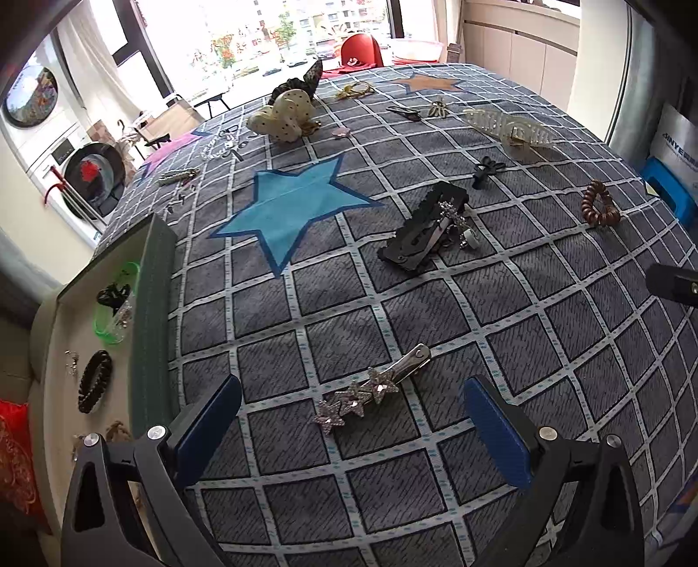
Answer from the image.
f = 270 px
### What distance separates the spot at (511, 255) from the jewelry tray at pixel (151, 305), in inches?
Approximately 9.2 in.

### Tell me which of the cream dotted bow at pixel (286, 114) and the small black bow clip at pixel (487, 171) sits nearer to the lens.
The small black bow clip.

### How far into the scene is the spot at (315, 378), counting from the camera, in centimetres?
Approximately 12.8 cm.

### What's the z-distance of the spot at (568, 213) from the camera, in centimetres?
Approximately 15.2 cm.

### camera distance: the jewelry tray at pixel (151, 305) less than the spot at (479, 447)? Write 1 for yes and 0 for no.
0

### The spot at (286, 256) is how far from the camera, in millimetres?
Approximately 170 mm.

